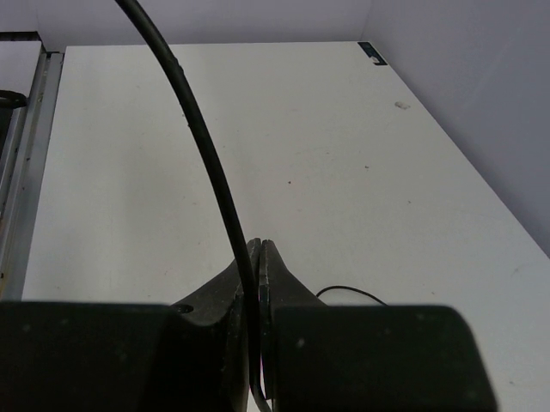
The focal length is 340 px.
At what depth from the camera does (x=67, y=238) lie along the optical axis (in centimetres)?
42.1

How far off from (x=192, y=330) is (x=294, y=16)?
2.900ft

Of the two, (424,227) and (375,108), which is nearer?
(424,227)

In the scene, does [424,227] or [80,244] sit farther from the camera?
[424,227]

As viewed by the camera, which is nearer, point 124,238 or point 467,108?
point 124,238

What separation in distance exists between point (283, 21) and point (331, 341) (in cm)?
88.5

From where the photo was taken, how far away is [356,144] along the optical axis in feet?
1.97

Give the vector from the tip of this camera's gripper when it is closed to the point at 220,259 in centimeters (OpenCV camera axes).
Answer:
(-6.4, 4.5, 28.1)

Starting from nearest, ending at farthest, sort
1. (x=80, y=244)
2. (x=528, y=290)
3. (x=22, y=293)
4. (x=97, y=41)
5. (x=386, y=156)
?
(x=22, y=293) < (x=80, y=244) < (x=528, y=290) < (x=386, y=156) < (x=97, y=41)

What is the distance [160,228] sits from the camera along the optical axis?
447 mm

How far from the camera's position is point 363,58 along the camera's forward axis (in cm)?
79.4

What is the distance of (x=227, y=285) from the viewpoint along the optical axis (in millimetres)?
93

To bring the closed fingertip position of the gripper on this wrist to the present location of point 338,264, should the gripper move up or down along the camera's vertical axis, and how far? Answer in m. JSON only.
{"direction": "down", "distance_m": 0.055}

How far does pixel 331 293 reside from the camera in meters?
0.42

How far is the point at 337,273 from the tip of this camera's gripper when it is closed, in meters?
0.31

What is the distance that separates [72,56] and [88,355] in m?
0.80

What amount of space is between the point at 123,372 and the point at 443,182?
0.62 m

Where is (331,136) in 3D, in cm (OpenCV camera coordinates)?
(10.0, -13.3, 60.4)

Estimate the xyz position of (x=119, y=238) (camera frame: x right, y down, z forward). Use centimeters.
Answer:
(-20.0, 3.5, 43.0)

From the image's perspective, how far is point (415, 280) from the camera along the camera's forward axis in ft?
1.47

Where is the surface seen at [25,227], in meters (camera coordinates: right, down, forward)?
(-0.324, 0.021, 0.431)

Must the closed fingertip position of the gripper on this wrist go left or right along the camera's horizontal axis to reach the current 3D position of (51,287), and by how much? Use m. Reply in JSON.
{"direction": "left", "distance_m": 0.249}

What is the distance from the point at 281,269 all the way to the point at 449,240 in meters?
0.46

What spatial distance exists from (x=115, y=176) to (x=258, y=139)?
0.766 ft

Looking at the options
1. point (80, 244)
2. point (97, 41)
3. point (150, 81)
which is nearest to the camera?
point (80, 244)

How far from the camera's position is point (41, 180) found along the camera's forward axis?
18.97 inches

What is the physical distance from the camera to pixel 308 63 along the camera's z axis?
0.75m
